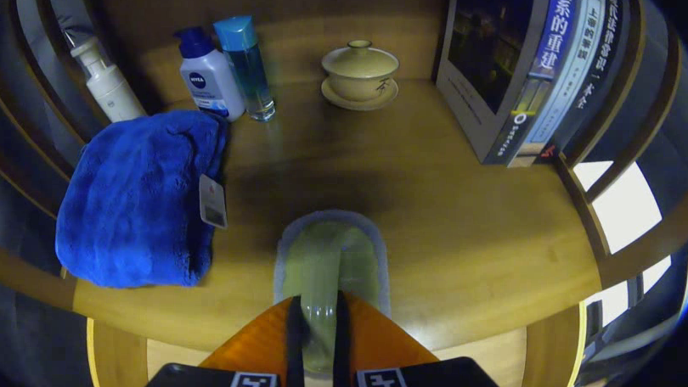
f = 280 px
Quick sanity check: the worktop at pixel (446, 211) more than 0.37 m out from the camera? -> no
I'm trying to figure out how much farther back the point at (402, 78) is than the point at (375, 375). Any idea (meters)? Leave out the unit. -> 0.310
Give the depth of the point at (365, 139) relative to the camera. (Unit: meters) Leave out the unit. -> 0.298
